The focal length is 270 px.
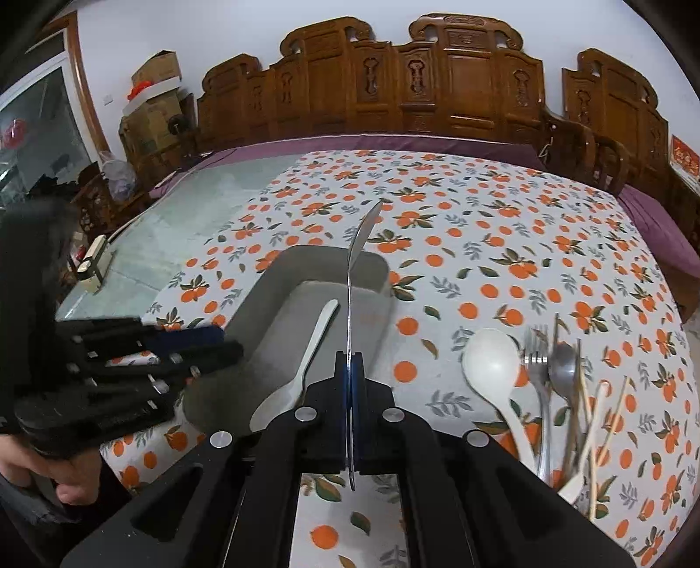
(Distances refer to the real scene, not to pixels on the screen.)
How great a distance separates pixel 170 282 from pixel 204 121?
1755mm

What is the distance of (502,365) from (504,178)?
1.416 ft

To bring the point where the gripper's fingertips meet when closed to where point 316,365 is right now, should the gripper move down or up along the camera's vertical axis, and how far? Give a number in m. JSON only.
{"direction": "down", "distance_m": 0.029}

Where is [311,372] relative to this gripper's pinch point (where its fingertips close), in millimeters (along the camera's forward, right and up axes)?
(111, -36, -35)

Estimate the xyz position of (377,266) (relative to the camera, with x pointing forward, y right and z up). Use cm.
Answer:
(25.9, 2.8, 2.7)

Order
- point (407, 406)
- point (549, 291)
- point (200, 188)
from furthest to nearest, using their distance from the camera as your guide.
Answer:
point (200, 188)
point (549, 291)
point (407, 406)

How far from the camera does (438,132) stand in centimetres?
101.0

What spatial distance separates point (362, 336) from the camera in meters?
0.26

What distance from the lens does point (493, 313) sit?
0.827ft

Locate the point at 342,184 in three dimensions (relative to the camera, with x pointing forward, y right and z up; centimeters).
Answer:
(49.6, -1.1, 21.6)

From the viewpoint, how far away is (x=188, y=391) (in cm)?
18.2

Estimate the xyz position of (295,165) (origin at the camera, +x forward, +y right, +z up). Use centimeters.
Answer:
(61.7, -13.3, 32.6)

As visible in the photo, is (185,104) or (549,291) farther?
(185,104)

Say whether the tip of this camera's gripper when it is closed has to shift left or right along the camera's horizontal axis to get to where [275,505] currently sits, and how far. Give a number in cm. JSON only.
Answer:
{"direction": "left", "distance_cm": 1.8}

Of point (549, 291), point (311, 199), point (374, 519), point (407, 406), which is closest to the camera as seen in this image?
point (374, 519)

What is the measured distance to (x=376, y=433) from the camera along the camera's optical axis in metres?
0.07

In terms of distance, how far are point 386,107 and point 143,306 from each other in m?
1.24

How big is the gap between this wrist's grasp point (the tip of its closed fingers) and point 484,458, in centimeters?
8.2

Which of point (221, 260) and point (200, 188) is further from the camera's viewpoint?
point (200, 188)

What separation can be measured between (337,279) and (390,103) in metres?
1.15

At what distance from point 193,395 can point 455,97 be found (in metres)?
1.33

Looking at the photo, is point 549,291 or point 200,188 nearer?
point 549,291

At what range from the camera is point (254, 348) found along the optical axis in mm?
262

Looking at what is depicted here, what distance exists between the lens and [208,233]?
465mm

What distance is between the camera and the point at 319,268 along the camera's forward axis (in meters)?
0.30

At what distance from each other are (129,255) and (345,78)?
1.22 metres

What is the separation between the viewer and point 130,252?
0.51 metres
